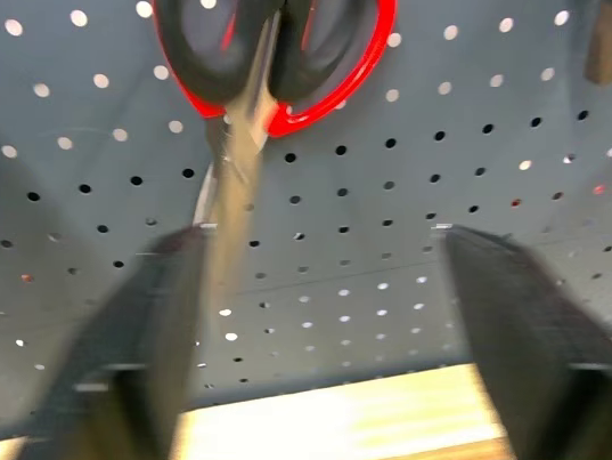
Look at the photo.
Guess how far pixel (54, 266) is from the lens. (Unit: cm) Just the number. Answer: 24.7
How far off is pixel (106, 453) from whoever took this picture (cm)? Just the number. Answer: 6.5
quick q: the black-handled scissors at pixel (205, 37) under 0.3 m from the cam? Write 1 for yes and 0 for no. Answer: 1
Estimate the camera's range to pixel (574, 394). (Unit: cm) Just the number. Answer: 6.8
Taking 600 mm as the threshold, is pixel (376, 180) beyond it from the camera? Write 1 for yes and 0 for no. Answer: 0
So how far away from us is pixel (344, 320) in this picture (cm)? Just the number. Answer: 31.2
